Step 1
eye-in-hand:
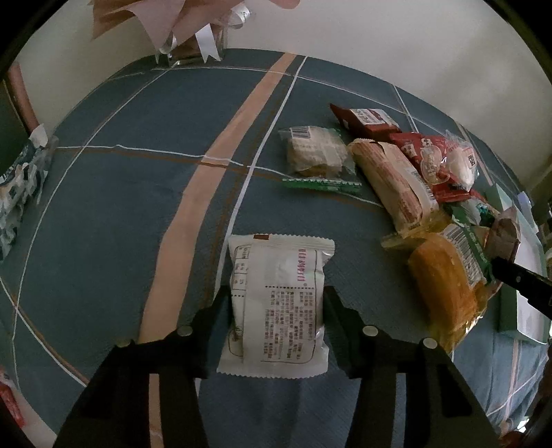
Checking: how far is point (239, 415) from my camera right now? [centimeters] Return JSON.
{"value_cm": 9}
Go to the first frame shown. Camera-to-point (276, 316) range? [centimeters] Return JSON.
{"value_cm": 11}
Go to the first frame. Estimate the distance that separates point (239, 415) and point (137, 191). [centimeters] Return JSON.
{"value_cm": 18}
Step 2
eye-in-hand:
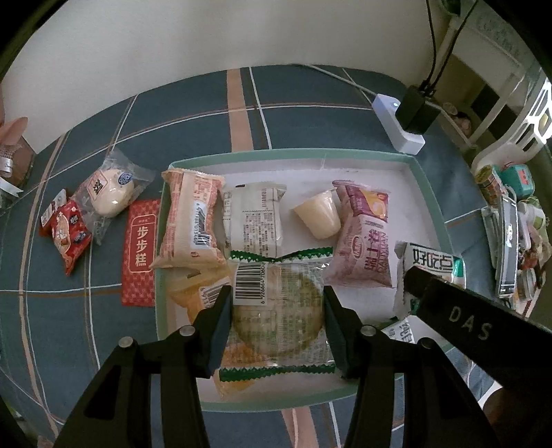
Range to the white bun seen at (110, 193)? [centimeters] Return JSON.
{"value_cm": 17}
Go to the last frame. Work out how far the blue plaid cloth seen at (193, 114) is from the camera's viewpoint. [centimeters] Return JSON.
{"value_cm": 26}
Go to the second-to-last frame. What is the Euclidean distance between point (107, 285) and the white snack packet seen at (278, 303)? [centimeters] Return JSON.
{"value_cm": 12}
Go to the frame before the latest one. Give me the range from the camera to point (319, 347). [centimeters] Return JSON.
{"value_cm": 10}
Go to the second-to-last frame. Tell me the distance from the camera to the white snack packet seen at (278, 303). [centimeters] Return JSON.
{"value_cm": 11}
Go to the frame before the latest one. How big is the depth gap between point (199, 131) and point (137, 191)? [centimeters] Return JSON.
{"value_cm": 4}
